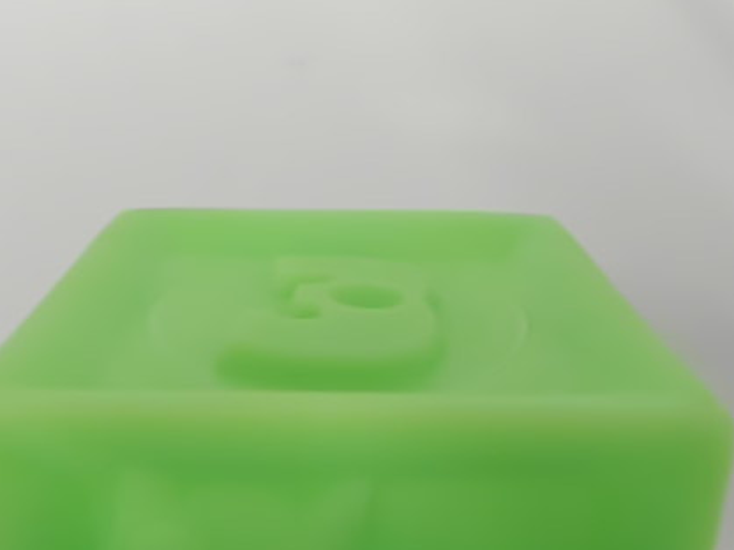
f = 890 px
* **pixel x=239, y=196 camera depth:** 230 millimeters
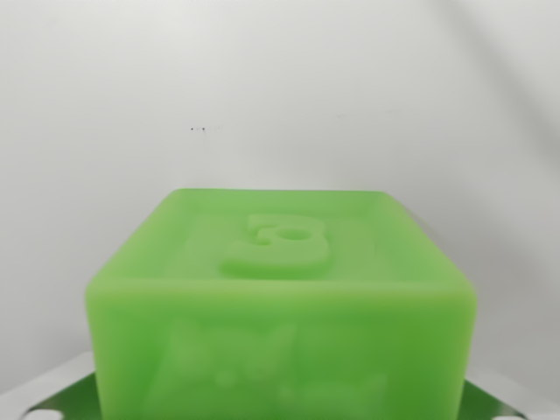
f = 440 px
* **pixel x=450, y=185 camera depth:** 111 millimeters
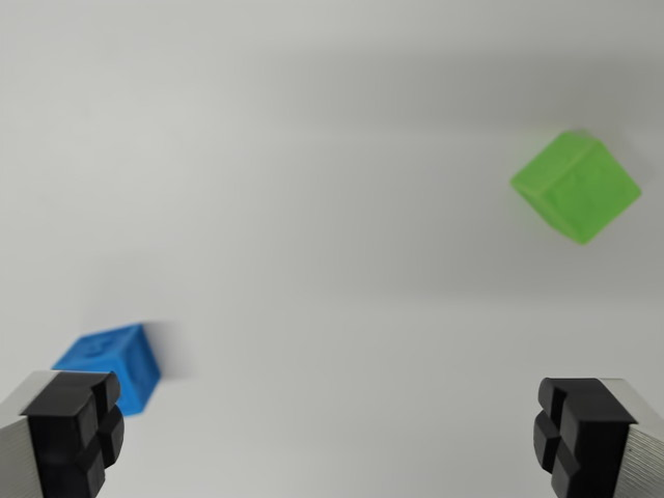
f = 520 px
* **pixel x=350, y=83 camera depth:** 393 millimeters
